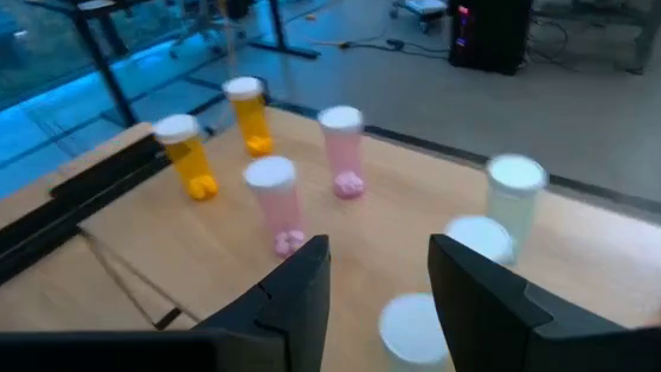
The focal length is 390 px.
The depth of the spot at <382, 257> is 23.0 cm.
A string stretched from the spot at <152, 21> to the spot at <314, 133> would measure 360.2 cm.
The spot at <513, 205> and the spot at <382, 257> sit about 8.2 cm from each other.
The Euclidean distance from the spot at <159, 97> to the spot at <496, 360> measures 296.3 cm.
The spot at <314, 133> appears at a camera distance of 34.7 cm.
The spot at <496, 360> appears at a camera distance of 6.7 cm.
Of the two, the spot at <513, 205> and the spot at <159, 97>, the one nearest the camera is the spot at <513, 205>.
